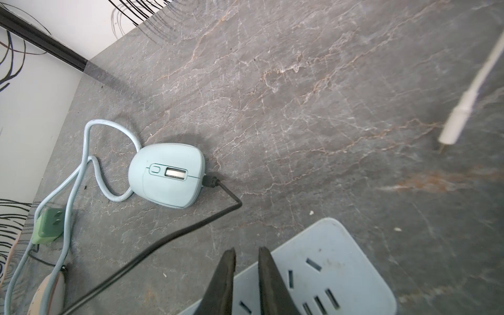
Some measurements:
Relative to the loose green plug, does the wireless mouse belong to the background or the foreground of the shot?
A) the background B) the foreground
B
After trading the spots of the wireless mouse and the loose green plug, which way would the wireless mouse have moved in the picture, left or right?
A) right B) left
B
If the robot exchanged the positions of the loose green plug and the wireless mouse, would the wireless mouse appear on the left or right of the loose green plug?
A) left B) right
A
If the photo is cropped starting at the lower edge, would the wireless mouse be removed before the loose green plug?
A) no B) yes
A
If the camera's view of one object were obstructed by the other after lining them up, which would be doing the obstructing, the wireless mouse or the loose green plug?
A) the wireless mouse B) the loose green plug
A
